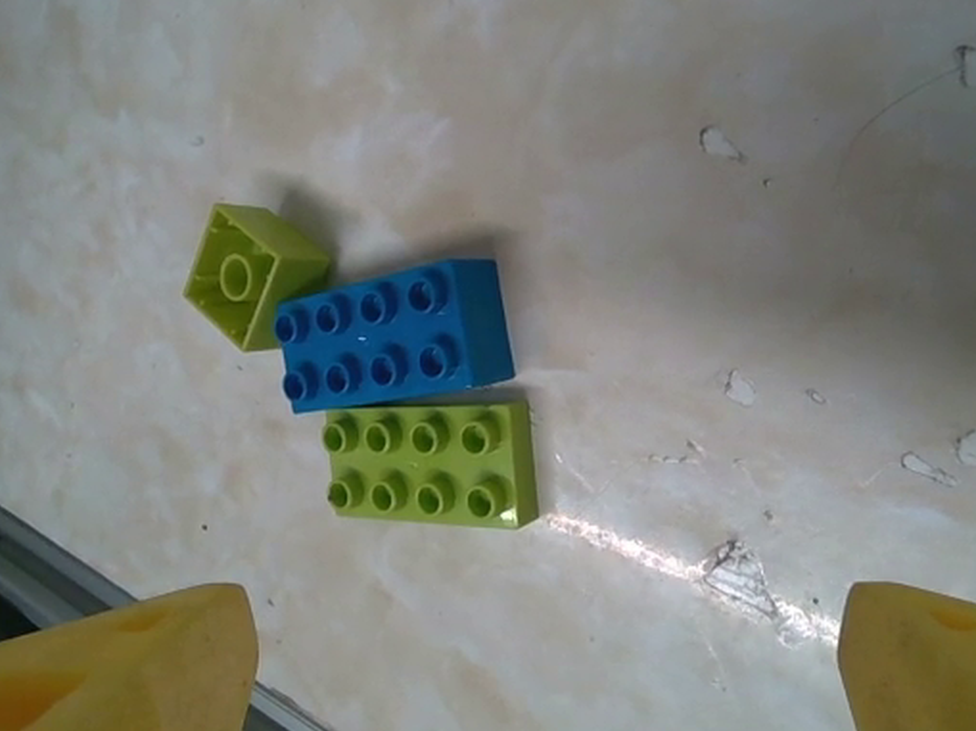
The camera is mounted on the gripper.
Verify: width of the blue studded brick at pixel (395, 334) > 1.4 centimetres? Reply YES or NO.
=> YES
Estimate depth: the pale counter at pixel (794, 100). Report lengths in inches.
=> Roughly 6.2 inches
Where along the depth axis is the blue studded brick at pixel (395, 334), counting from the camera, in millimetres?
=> Roughly 191 millimetres
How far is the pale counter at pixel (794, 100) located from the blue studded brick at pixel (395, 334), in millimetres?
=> Roughly 108 millimetres
